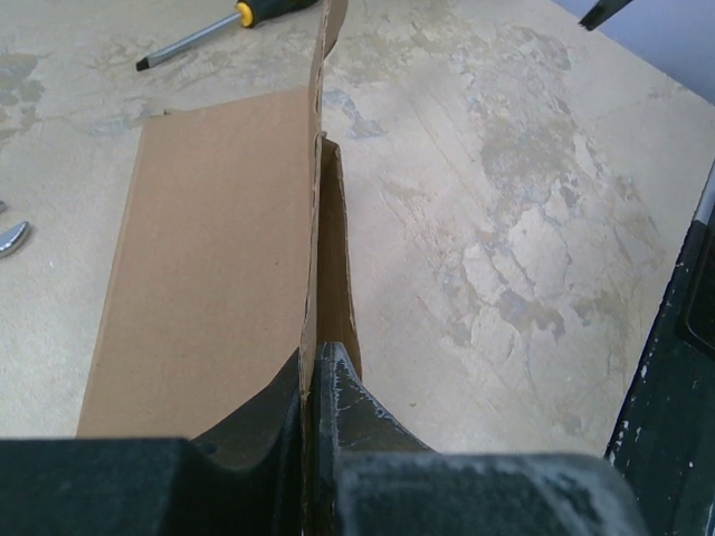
What's the 3D distance pixel column 527, row 410 to pixel column 62, row 316? Reply in plain English.
Answer: It comes to 25.4 centimetres.
Can you tell how far pixel column 62, row 316 is from the camera? Reply in plain English.
Answer: 23.4 centimetres or so.
Is it pixel column 444, row 306 or pixel column 55, row 299 that's farther from the camera? Reply in plain English.
Answer: That's pixel column 444, row 306.
Give me the depth of pixel column 121, row 76. Reply in plain English.
Answer: 32.5 centimetres.
How far into the scene is pixel column 442, row 247, counting from the camera? Reply in plain English.
Answer: Roughly 32.1 centimetres from the viewpoint.
